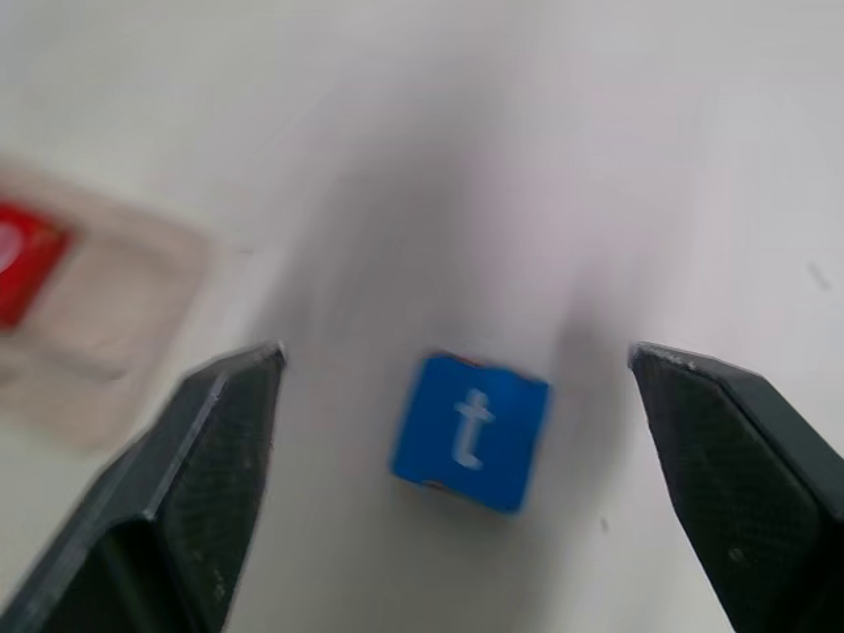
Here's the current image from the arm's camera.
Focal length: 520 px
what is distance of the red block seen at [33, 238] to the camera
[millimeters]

138 mm.

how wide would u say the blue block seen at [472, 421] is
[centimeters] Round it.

3 cm.

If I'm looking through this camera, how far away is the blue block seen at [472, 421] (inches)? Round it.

5 in.

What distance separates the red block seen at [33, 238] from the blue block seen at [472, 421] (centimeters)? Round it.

12 cm.

